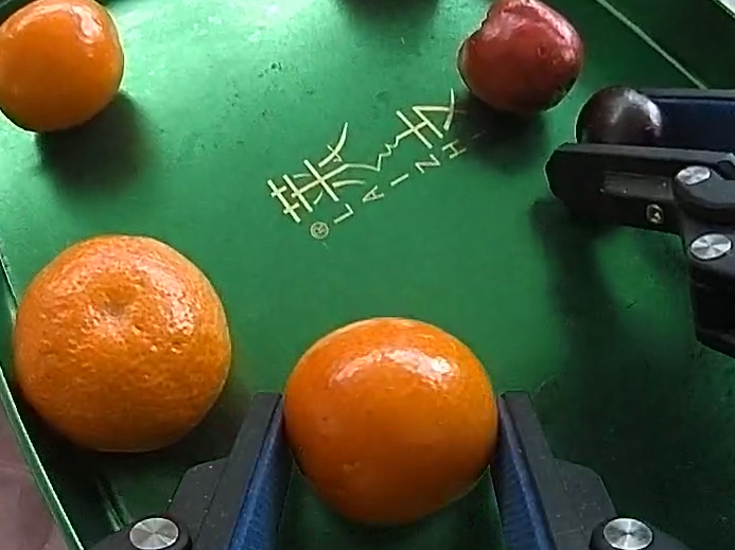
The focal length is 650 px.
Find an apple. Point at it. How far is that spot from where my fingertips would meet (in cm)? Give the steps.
Where the fingertips would meet: pixel (384, 411), depth: about 13.1 cm
Apple: pixel (520, 60), depth: about 16.4 cm
Ahead = object depth - fingertip depth = 16.4 - 13.1 = 3.3 cm
Right of the fingertips: about 3.6 cm
Down from the fingertips: about -8.2 cm
Total distance = sqrt(ahead^2 + right^2 + down^2) = sqrt(3.3^2 + 3.6^2 + (-8.2)^2) = 9.5 cm
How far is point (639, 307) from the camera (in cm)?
15.5
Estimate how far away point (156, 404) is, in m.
0.11
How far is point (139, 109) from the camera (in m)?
0.18
